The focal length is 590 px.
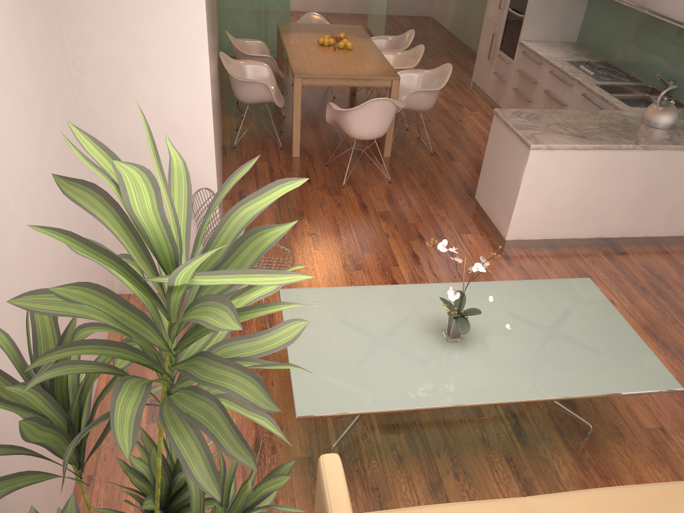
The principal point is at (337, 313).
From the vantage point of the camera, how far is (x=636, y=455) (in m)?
3.21

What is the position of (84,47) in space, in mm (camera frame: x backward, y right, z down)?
(-3054, -1311, -1378)

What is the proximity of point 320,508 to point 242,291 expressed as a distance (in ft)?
3.63

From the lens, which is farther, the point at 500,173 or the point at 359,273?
the point at 500,173

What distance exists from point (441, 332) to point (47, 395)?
2.04 m

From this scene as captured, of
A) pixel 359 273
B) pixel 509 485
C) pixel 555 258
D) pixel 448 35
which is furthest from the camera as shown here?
pixel 448 35

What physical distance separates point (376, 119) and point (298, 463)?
10.9 ft

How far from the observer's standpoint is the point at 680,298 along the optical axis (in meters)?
4.44

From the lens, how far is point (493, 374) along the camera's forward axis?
9.22 feet

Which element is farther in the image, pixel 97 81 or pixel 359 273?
pixel 359 273

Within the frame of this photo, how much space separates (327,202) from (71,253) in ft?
8.90

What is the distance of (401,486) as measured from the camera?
9.66 feet

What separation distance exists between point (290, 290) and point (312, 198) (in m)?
2.26

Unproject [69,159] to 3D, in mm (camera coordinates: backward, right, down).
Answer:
(-2996, -1361, -785)

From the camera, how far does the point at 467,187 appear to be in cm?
571

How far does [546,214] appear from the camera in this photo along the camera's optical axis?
4680 mm

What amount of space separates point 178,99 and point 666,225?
4.02 m

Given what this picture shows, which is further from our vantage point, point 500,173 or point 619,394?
point 500,173

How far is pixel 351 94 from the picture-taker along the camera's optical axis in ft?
25.2

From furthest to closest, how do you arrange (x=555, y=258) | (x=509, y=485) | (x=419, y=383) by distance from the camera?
(x=555, y=258), (x=509, y=485), (x=419, y=383)

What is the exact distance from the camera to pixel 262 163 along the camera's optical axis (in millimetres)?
5826

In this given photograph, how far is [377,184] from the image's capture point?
18.5 ft

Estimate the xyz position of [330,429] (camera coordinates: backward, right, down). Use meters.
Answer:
(-3.20, -0.04, 0.63)
